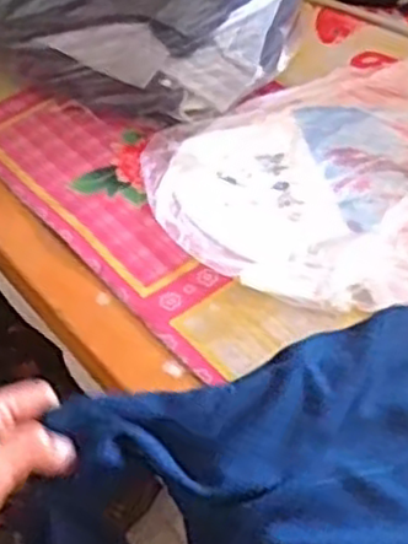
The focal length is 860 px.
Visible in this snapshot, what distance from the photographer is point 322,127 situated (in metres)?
0.700

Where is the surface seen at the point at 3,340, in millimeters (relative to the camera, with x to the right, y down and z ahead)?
(-288, 99, 1218)

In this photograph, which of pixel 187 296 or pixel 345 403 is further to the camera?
pixel 187 296

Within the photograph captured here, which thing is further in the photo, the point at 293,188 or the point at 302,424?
the point at 293,188

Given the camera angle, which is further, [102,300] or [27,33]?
[27,33]

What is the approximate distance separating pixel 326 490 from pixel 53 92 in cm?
41.4

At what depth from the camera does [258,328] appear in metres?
0.567

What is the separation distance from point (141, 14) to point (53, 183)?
0.503ft

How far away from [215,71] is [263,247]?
0.531 ft

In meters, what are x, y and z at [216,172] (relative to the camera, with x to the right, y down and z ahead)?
(0.010, -0.078, 0.668)

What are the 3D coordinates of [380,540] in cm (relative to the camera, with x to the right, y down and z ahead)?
(9.0, 13.7, 46.4)

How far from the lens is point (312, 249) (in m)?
0.607

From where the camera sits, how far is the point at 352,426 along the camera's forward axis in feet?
1.659

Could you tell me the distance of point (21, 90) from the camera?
2.462ft

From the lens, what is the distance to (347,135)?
0.696 m

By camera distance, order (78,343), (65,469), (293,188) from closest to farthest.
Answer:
(65,469) < (78,343) < (293,188)

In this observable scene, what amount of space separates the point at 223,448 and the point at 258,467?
2.2cm

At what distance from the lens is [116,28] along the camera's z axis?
2.190ft

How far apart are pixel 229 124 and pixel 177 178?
80 mm

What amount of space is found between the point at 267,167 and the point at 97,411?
10.43 inches

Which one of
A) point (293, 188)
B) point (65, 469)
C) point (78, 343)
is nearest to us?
point (65, 469)

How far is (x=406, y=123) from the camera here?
0.711m

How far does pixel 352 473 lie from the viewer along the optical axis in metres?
0.489
